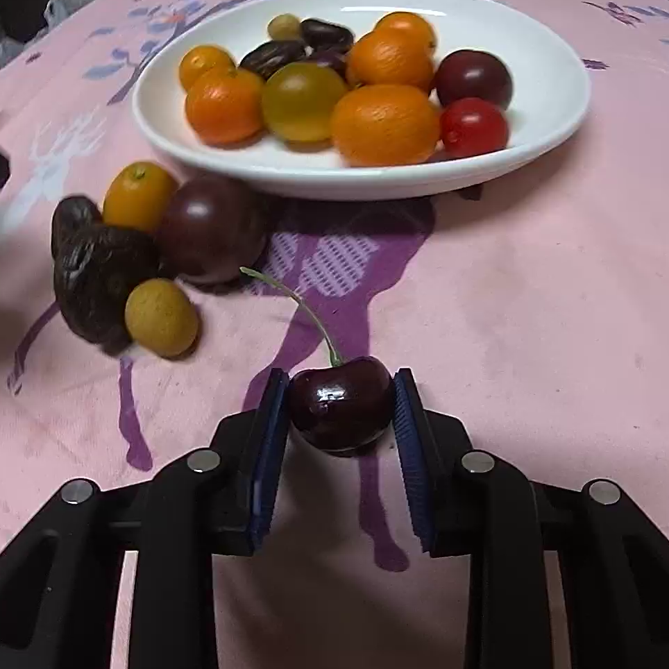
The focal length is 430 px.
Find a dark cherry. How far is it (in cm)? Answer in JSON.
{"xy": [340, 409], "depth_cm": 10.7}
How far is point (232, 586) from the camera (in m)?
0.10
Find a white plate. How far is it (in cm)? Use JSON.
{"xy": [541, 30], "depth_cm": 22.4}
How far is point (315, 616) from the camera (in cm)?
8.9
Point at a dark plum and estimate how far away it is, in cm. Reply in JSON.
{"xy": [215, 239], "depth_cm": 14.1}
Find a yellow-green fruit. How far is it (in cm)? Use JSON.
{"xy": [163, 318], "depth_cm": 13.3}
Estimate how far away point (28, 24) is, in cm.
103.9
